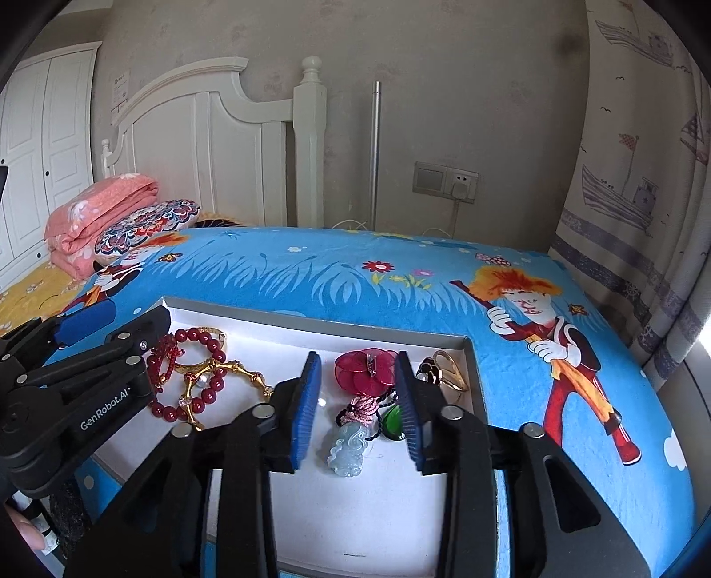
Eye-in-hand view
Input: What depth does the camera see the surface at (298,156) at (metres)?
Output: 0.680 metres.
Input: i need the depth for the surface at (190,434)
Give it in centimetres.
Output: Looks like 6.1 centimetres.
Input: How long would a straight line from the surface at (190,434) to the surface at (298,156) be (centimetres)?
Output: About 75.8 centimetres apart.
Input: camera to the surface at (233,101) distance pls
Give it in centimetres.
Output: Around 65.0 centimetres.
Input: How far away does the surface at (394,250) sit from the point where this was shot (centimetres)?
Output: Its depth is about 39.8 centimetres.
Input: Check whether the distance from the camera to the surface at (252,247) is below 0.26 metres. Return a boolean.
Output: false
